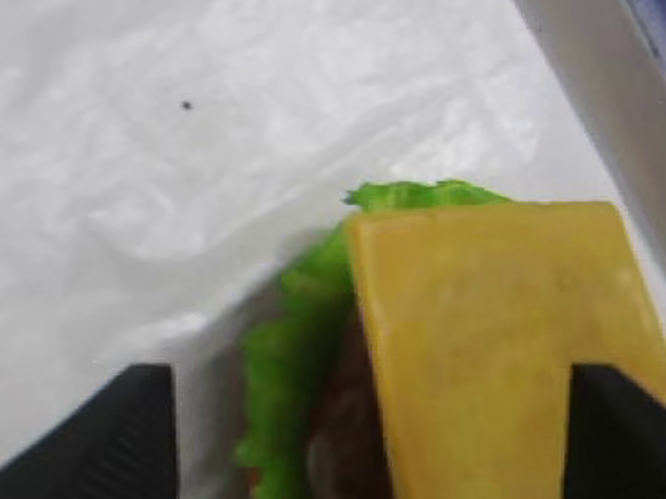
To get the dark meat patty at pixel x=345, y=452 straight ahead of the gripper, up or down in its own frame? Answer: down
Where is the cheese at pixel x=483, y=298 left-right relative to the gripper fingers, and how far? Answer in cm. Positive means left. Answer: -2.2
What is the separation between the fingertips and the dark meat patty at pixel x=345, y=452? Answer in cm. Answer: 4.4
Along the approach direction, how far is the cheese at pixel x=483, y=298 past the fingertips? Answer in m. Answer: 0.056
